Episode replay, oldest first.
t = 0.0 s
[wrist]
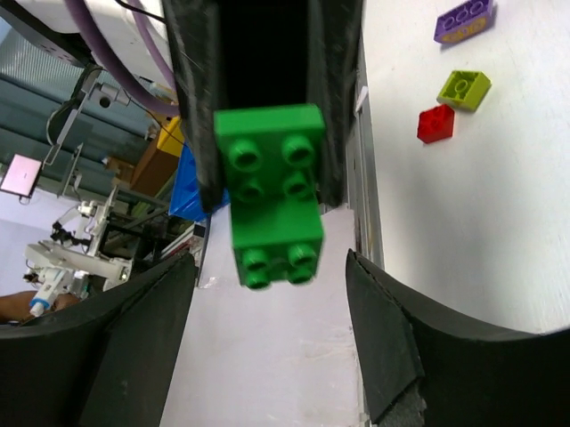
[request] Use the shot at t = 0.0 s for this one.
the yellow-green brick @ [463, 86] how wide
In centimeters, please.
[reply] 4.2 cm
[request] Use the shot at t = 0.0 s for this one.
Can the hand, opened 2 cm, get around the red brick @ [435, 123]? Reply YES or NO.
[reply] NO
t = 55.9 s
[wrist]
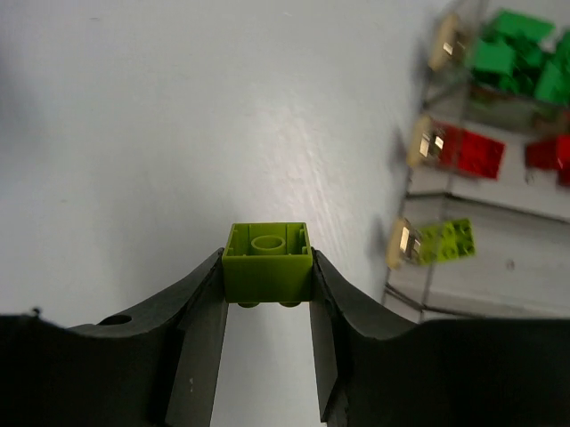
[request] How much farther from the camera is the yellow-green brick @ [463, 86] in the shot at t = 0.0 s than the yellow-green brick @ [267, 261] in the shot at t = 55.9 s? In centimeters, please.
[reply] 24.1 cm
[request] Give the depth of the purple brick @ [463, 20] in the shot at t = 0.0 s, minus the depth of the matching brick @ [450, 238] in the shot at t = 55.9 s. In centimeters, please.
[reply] 9.9 cm
